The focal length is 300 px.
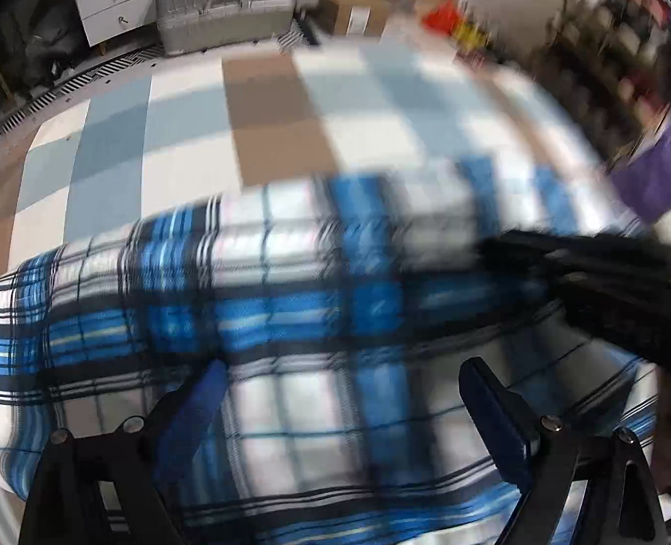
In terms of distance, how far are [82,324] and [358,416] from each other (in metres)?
0.136

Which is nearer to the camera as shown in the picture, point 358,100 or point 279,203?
point 279,203

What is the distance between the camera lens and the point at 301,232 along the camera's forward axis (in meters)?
0.142

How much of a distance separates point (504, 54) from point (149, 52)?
1410mm

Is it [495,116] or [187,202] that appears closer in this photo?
[187,202]

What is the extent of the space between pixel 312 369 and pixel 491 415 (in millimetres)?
76

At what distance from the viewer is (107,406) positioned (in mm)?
100

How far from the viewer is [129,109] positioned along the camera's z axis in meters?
0.149

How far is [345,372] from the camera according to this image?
0.129 meters

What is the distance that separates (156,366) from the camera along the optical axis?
0.371ft

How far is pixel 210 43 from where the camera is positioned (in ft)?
2.288

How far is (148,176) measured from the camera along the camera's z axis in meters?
0.137

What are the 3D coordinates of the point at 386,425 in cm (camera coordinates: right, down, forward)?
(2.3, 6.8, 12.3)

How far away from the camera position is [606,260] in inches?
3.63

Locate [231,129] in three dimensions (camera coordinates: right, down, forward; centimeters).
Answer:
(-6.1, -8.3, 15.6)

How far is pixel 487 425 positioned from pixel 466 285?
88 mm

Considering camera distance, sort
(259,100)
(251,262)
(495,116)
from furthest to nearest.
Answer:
(495,116) > (259,100) > (251,262)
